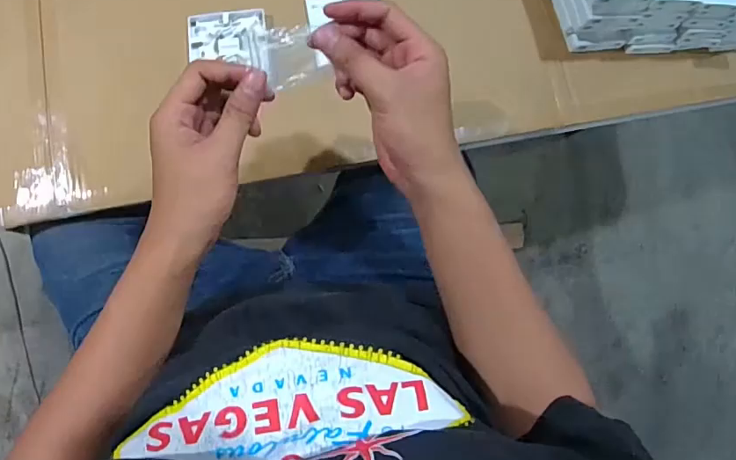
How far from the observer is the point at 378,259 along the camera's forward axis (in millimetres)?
502

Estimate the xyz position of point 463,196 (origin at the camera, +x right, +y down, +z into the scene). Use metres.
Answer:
(0.068, -0.022, 0.373)

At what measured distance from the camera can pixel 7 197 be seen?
1.687 feet

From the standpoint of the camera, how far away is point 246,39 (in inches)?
21.52

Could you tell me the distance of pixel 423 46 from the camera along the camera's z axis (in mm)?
367

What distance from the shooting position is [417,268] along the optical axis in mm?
487

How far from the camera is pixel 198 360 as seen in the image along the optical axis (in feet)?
1.25

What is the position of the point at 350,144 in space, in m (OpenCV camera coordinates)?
(-0.017, -0.088, 0.558)

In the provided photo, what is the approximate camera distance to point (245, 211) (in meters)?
1.27

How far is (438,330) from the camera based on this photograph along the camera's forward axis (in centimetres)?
44.6

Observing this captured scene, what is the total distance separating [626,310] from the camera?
1443mm

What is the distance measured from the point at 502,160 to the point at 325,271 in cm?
90.7

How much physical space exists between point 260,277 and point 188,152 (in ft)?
0.56

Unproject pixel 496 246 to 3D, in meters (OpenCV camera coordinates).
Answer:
(0.095, 0.012, 0.388)
